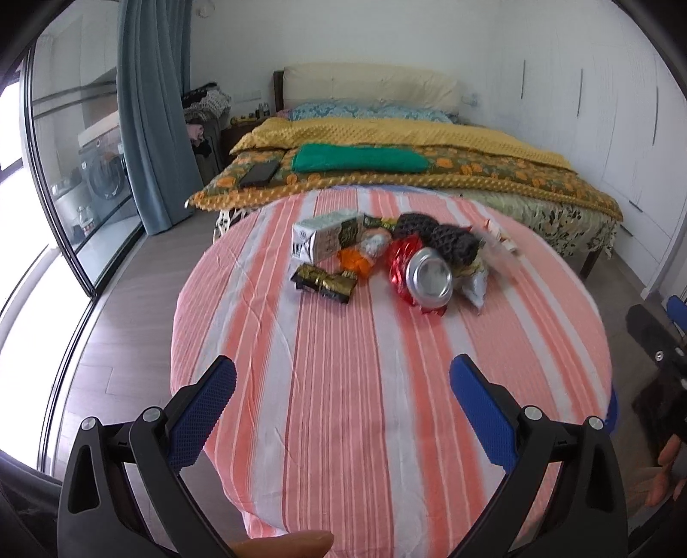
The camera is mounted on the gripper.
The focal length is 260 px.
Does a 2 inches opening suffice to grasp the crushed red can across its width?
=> No
